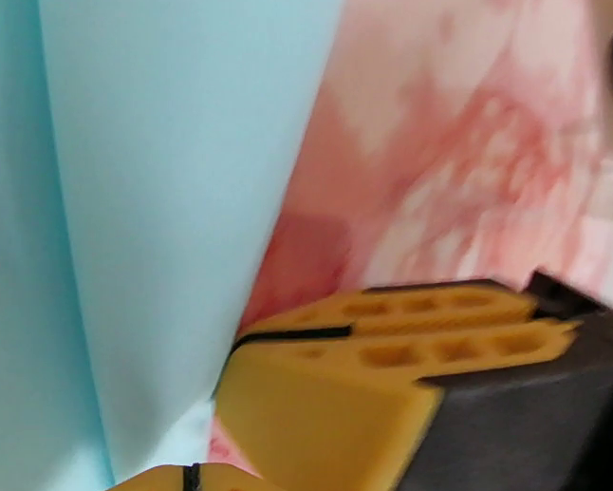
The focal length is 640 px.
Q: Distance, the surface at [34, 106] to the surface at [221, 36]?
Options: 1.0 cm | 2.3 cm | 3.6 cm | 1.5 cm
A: 3.6 cm
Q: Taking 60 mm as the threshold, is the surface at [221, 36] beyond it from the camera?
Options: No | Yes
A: Yes
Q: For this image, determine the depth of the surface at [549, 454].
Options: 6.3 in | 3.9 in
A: 3.9 in
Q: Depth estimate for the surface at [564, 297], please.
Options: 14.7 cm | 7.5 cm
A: 14.7 cm
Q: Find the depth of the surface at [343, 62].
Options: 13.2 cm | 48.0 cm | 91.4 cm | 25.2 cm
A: 13.2 cm
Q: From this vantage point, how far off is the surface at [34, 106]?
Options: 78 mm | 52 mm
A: 78 mm
